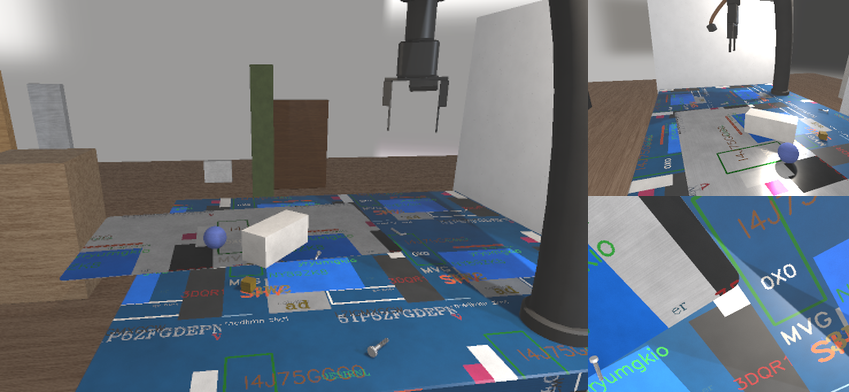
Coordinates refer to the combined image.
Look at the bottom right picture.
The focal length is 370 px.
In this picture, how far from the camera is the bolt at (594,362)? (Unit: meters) Somewhere near 0.357 metres.
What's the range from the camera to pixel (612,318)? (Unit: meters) About 0.342 metres from the camera.
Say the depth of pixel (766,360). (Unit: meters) That's 0.360 metres.
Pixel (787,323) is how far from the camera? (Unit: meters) Approximately 0.339 metres.
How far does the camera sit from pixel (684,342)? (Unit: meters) Close to 0.353 metres.
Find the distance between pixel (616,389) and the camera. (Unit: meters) It's about 0.383 metres away.
